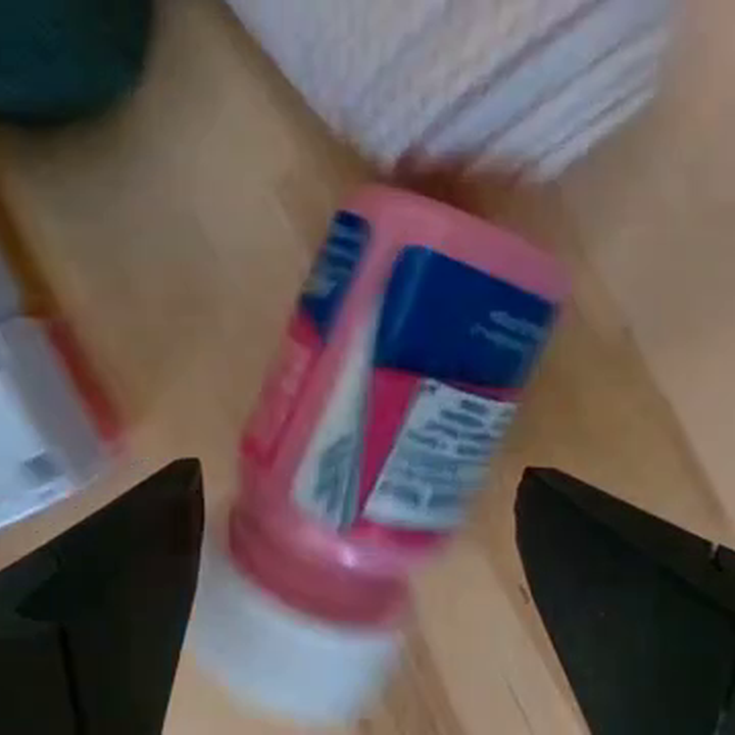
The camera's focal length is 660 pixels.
**Question:** Left or right: which way must the jaws travel to line up with the white cap at 295,650?
**Answer:** left

